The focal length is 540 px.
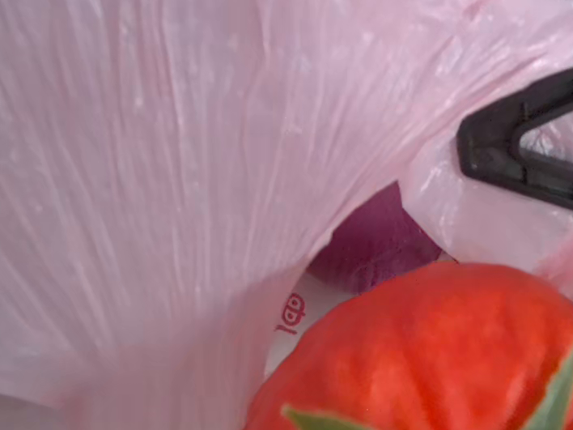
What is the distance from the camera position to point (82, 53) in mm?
98

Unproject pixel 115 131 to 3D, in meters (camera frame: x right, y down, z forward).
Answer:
(-0.026, -0.013, 0.103)

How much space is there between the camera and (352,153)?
10.6 cm

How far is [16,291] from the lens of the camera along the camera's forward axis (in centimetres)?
11.6

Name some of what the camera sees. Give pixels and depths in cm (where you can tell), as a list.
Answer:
- pink plastic bag (40, 7): 9.6 cm
- red tomato (460, 427): 6.8 cm
- purple onion (368, 243)

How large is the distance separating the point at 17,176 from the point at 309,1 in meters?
0.053

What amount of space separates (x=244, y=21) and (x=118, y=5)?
1.8cm

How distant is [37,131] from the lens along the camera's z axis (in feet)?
0.335

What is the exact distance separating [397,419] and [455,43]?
0.066 meters

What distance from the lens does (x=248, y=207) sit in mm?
108

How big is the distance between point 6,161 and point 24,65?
0.015 m

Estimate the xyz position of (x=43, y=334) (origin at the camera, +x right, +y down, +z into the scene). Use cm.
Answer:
(-4.1, 2.0, 12.1)

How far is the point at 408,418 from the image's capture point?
0.070 meters

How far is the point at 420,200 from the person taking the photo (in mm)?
128

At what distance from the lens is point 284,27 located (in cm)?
9.6
